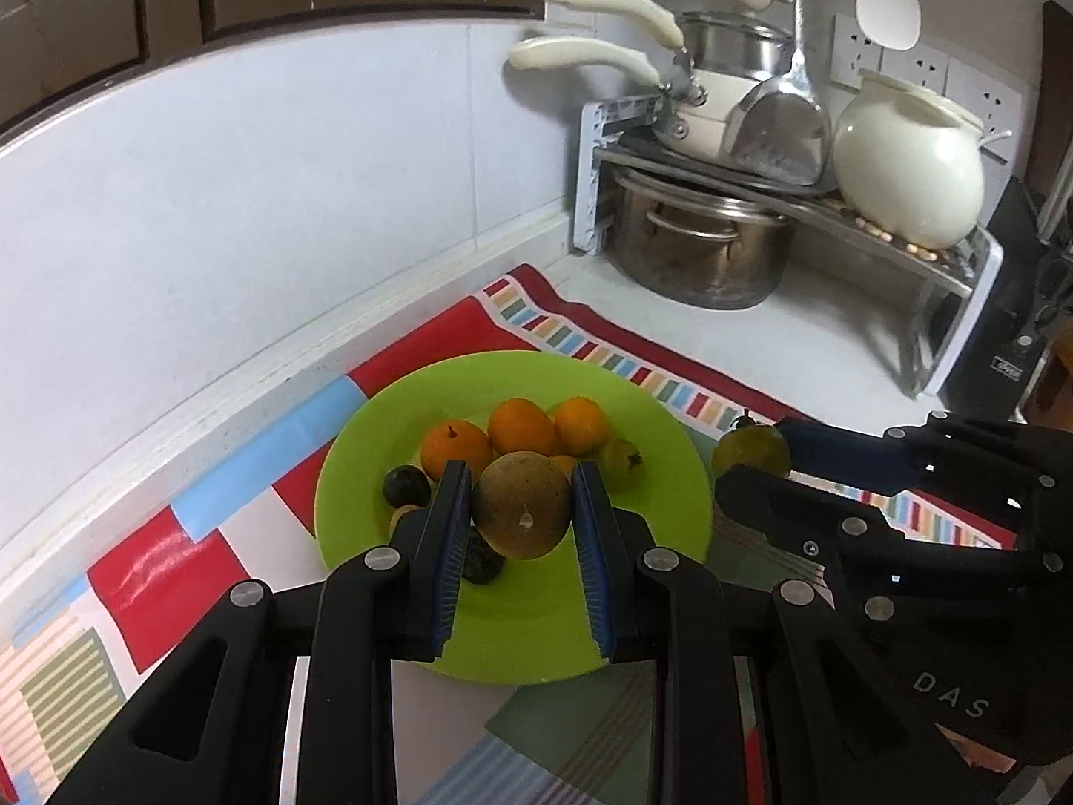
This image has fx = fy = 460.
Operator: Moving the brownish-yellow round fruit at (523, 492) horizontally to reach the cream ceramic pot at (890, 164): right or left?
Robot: right
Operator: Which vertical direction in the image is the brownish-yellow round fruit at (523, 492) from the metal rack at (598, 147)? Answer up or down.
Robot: down
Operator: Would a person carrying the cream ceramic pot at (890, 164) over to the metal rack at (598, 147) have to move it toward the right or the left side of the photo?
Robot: left
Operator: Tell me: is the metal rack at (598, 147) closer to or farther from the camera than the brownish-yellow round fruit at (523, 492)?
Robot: farther
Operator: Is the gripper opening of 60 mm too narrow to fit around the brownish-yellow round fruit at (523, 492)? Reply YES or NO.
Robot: NO.
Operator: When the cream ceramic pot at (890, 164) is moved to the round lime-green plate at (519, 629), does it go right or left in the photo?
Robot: left
